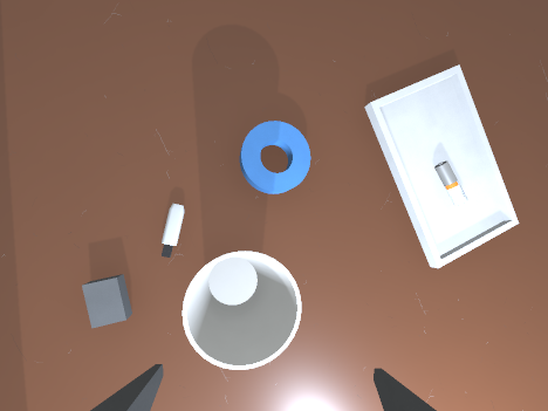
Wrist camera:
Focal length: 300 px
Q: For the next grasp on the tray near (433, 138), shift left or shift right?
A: Right
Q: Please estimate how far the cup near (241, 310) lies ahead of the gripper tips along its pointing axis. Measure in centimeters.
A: 15.5 cm
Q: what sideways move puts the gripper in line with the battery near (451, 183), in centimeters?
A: Right 19.8 cm
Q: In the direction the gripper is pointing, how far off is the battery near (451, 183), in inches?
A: 9.2 in
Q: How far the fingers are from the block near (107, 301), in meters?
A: 0.203 m
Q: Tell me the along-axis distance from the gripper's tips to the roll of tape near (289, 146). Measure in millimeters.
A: 203 mm
